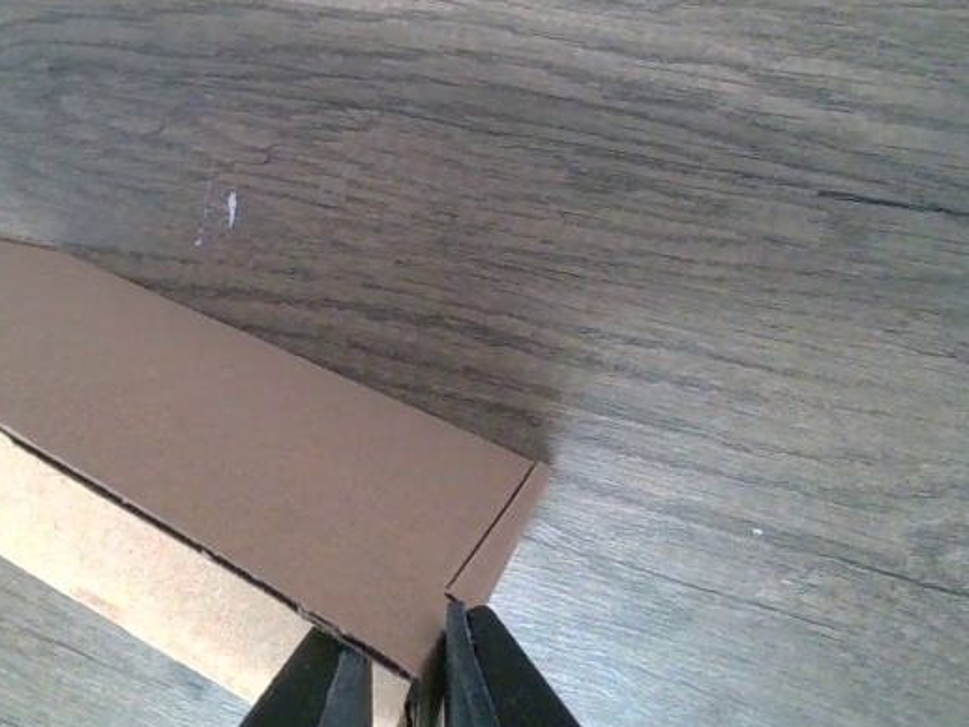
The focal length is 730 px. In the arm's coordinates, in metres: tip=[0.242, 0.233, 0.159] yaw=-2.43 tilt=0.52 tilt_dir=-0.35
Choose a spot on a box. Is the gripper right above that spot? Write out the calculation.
Box: at (81, 471)
Going straight down, the gripper lands at: (407, 649)
Gap right in the image ≈ -0.055 m
Gap up in the image ≈ 0.021 m
Image right, in the arm's axes = (cos(yaw), sin(yaw)) = (cos(-2.43), sin(-2.43)) = (-0.757, -0.653)
Image up, in the arm's axes = (-sin(yaw), cos(yaw)) = (0.653, -0.757)
Move = gap right × image right + gap up × image up = -0.055 × (-0.757, -0.653) + 0.021 × (0.653, -0.757) = (0.055, 0.020) m
New position = tip + move = (0.242, 0.233) + (0.055, 0.020) = (0.297, 0.253) m
Distance to move = √(0.055² + 0.020²) = 0.059 m
Lined up (within 0.02 m)? 0.059 ≥ 0.02, so no
